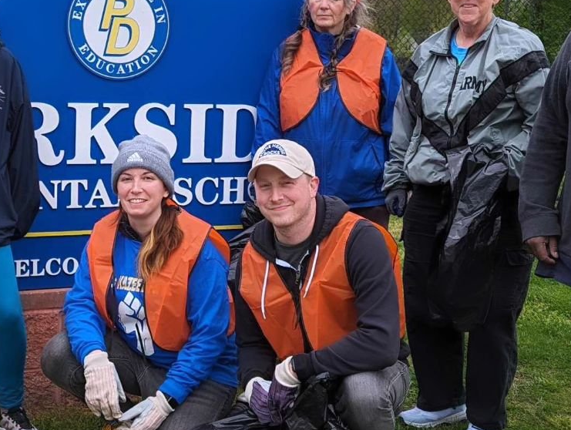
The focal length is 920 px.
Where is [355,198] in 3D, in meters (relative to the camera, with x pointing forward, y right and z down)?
(3.63, 0.27, -0.07)

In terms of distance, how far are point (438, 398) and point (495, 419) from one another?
27cm

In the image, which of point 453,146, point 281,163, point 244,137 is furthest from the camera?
point 244,137

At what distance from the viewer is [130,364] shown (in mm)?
3258

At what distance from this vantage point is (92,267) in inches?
126

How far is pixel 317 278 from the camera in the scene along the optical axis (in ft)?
9.50

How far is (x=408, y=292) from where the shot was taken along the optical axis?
3605 millimetres

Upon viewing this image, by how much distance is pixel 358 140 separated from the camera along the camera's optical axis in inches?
141

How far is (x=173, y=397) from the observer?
3.07 meters

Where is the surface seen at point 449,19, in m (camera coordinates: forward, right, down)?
(7.52, 1.33, -1.59)

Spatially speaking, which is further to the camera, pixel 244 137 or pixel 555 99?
pixel 244 137

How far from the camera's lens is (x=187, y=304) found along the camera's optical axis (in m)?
3.17

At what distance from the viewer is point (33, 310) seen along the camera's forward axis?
3.68 meters

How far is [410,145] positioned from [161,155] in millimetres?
936

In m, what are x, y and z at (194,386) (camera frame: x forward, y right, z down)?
(3.12, -0.31, 0.57)

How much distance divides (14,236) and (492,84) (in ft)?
5.82

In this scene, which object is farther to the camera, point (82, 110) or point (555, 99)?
point (82, 110)

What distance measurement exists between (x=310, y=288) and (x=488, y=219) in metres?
0.72

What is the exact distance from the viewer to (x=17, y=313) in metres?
3.29

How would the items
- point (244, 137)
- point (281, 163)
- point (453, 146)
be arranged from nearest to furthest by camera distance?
point (281, 163), point (453, 146), point (244, 137)

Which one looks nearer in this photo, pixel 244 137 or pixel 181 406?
pixel 181 406

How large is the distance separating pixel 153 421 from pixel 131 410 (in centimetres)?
8

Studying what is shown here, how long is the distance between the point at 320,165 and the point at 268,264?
74 cm
